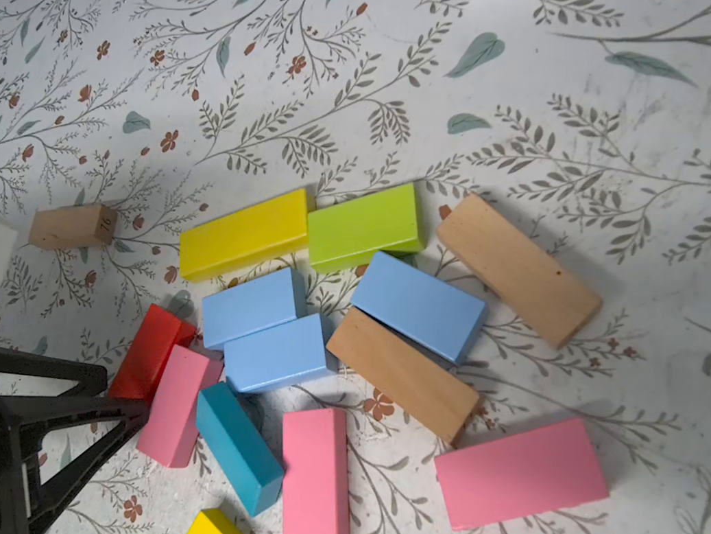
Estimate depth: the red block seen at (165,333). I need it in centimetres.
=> 28 cm from the camera.
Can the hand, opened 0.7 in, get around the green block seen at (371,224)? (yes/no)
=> No.
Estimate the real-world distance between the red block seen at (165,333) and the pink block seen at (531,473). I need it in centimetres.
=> About 21 cm.
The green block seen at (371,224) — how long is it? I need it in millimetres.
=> Best guess, 61 mm.
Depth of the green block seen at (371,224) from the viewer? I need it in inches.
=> That's 9 in.
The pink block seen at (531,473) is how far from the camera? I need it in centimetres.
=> Depth: 18 cm.
